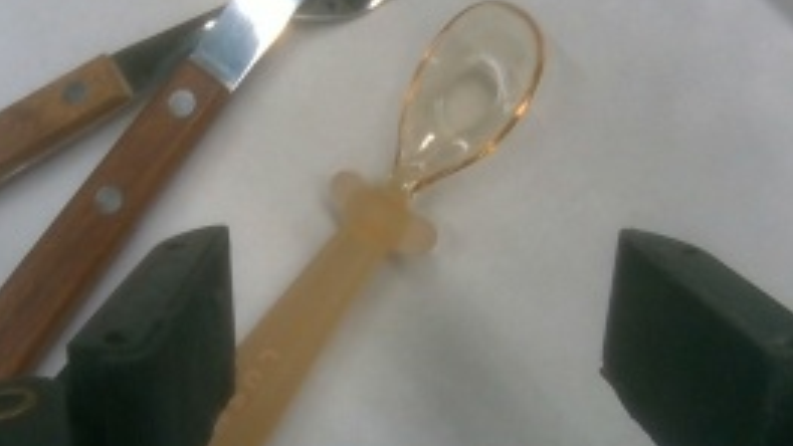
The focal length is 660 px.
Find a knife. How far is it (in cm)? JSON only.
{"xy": [34, 302], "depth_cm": 14.1}
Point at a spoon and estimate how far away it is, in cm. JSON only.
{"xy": [474, 82], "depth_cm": 16.1}
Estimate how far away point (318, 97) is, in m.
0.162
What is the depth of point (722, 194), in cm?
15.6
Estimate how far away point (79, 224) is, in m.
0.144
